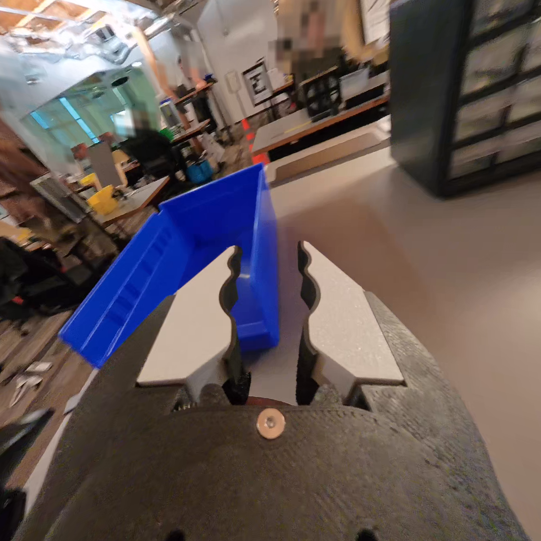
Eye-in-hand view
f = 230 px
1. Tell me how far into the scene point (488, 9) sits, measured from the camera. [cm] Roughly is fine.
19
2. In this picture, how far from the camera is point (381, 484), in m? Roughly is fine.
0.04
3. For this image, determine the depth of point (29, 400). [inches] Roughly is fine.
66
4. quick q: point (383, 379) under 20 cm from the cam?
yes
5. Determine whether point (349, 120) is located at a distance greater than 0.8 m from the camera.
yes
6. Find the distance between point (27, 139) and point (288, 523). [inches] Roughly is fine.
280
